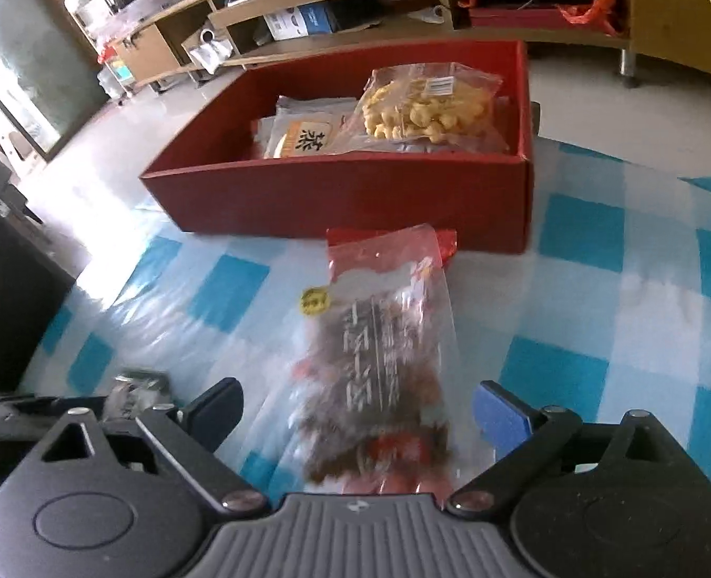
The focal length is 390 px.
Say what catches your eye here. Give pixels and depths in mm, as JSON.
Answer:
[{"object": "red box", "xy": [343, 196], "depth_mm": 224}]

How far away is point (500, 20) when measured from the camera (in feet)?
2.125

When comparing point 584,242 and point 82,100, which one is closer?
point 584,242

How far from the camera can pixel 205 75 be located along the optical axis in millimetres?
1376

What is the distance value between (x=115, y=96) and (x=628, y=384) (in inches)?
109.62

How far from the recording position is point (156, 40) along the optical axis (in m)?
1.161

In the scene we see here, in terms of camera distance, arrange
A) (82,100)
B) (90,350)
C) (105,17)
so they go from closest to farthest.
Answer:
(90,350) → (105,17) → (82,100)

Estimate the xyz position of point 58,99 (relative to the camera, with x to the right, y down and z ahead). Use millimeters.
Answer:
(-2073, -1333, 1906)

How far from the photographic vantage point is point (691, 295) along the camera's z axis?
16.4 centimetres

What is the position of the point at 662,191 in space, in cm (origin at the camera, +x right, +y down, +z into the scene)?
(21.6, -7.0, 20.8)

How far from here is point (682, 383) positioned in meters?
0.145

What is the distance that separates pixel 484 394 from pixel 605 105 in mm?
812

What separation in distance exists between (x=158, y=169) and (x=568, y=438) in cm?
32.6

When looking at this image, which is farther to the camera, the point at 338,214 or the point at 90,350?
the point at 90,350

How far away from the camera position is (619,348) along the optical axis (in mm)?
168

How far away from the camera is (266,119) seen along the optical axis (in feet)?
1.074

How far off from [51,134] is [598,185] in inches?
119.16

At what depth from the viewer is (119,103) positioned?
1.844m
